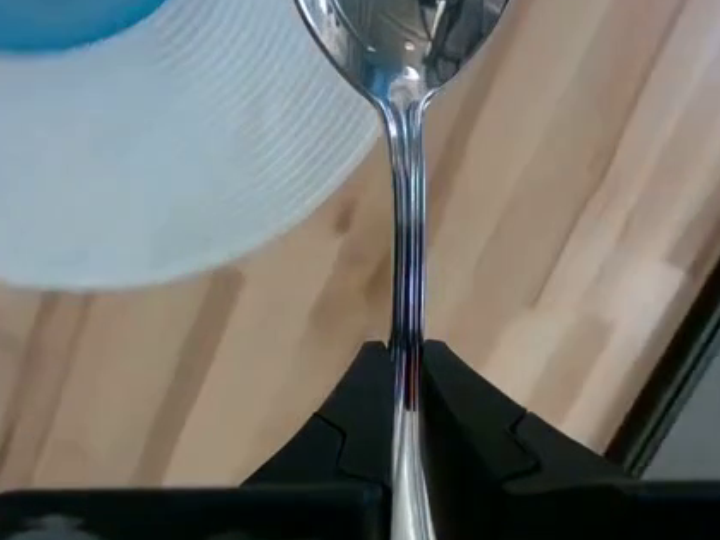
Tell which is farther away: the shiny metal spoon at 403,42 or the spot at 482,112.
spot at 482,112
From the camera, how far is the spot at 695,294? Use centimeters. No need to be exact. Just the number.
42
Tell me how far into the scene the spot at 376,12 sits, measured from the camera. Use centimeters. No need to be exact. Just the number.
9
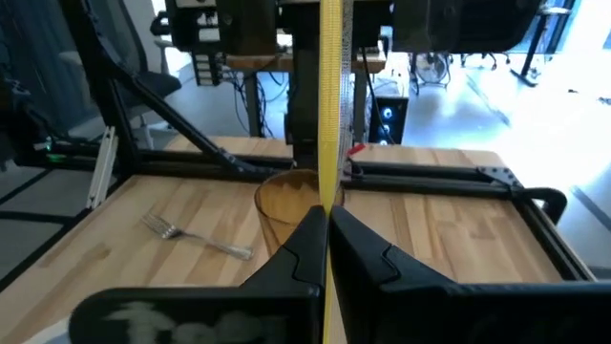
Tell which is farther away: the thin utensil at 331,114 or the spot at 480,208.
spot at 480,208
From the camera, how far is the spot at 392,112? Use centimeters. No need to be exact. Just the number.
207
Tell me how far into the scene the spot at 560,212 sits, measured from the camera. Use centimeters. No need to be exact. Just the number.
50
